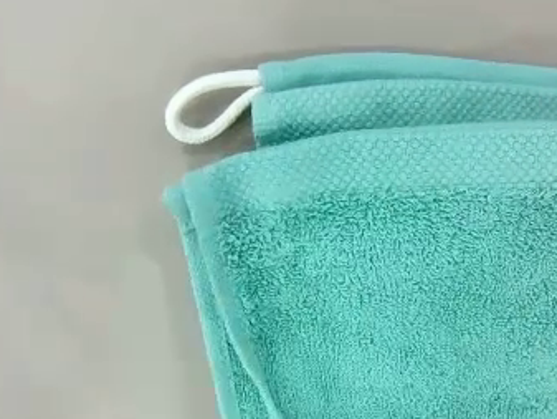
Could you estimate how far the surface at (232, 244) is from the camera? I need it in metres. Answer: I'd say 0.173 metres.
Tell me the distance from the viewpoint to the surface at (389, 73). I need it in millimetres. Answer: The depth is 178 millimetres.
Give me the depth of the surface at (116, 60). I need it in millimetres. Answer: I'd say 191 millimetres.
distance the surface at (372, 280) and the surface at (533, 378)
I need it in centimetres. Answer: It comes to 6.2 centimetres.
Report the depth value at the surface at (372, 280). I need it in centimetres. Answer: 16.6 centimetres from the camera.
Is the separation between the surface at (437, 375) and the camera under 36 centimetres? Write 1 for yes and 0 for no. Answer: 1
